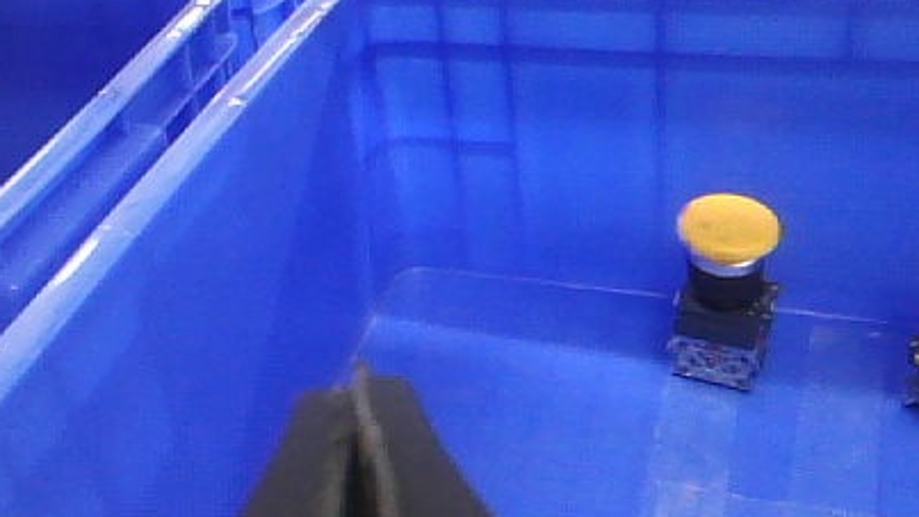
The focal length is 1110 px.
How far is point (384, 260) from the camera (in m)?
0.528
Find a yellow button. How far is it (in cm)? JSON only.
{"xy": [728, 228], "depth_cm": 41.7}
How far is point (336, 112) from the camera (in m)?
0.468
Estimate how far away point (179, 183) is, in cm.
35.7
